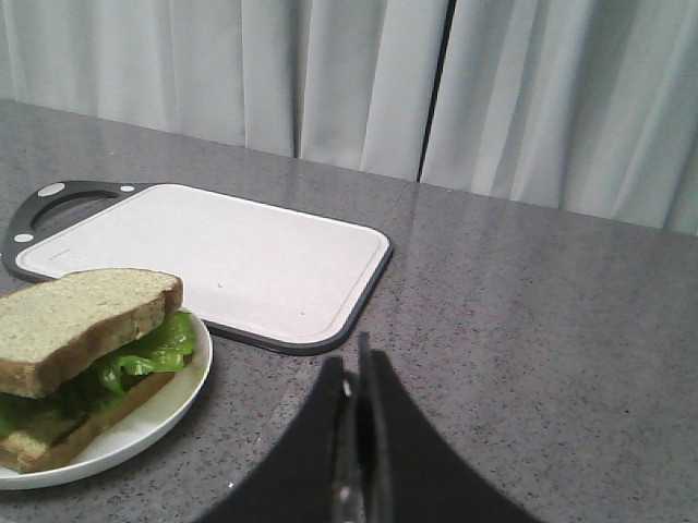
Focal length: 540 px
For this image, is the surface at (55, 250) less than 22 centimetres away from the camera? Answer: nope
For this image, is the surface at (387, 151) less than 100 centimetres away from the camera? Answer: yep
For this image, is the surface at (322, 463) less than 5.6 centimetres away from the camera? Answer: nope
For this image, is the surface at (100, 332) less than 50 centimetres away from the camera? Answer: yep
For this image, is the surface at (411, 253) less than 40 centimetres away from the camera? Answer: nope
